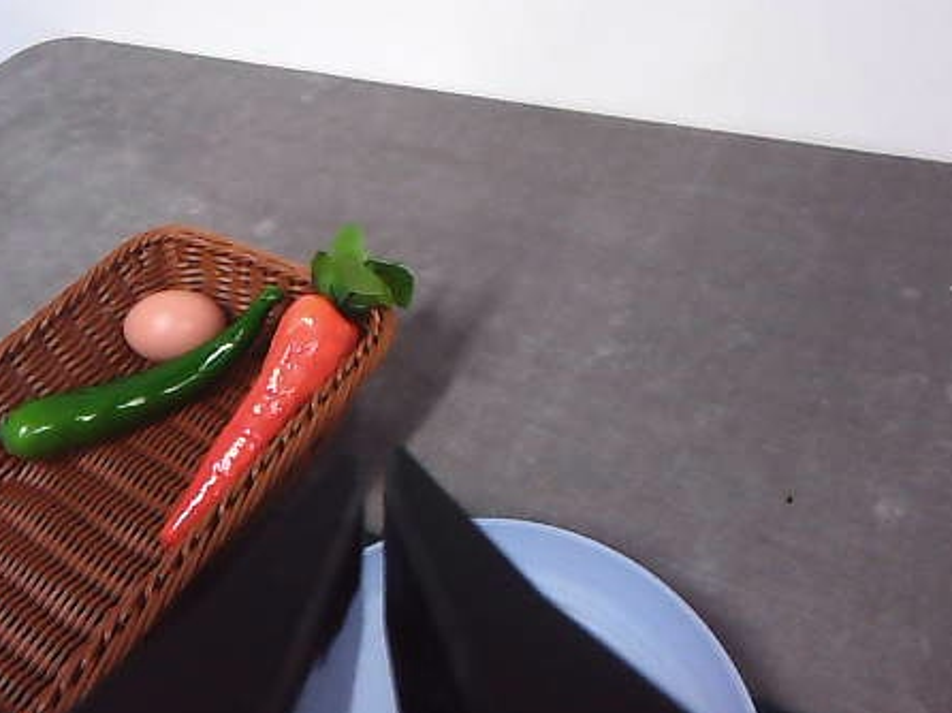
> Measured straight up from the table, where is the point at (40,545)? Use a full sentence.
Measured up from the table, the point at (40,545) is at 1.6 cm.
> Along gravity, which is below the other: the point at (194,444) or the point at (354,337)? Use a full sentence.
Of the point at (194,444) and the point at (354,337), the point at (194,444) is lower.
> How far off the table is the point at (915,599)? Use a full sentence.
Measured up from the table, the point at (915,599) is at 0.0 cm.
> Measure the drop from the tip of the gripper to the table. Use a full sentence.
The fingertips are 29.3 cm off the table.
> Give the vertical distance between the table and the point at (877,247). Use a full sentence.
Relative to the table, the height of the point at (877,247) is 0.0 cm.
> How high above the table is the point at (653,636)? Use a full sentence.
The point at (653,636) is 1.9 cm above the table.
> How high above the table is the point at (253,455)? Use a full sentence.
Relative to the table, the height of the point at (253,455) is 5.2 cm.
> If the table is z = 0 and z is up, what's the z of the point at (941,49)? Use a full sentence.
Measured up from the table, the point at (941,49) is at 7.5 cm.
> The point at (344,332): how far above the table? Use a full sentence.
Relative to the table, the height of the point at (344,332) is 7.1 cm.
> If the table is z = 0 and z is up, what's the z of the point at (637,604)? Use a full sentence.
Measured up from the table, the point at (637,604) is at 2.3 cm.
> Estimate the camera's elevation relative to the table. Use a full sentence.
The lens's height over the table is 39.1 cm.
